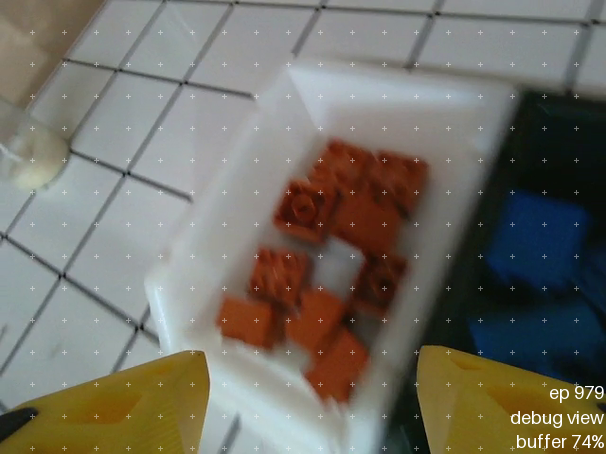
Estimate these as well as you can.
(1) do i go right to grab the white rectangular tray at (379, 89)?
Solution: Yep
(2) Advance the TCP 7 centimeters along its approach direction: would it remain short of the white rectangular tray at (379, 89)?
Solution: Yep
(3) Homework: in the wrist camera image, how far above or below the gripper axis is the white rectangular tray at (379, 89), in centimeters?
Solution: 5.3 centimeters up in the tool frame.
